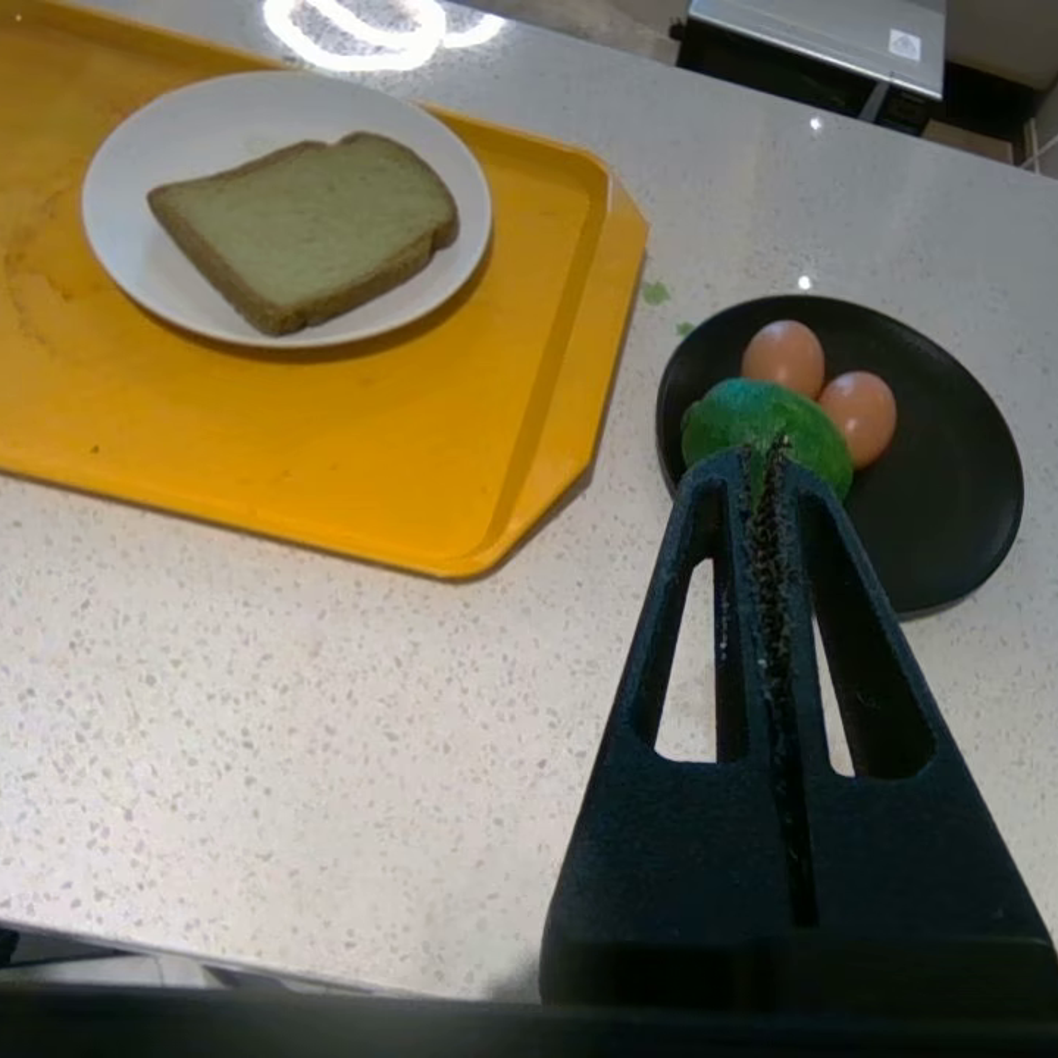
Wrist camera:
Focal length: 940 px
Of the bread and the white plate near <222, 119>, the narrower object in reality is the bread.
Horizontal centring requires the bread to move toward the right.
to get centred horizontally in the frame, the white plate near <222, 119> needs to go right.
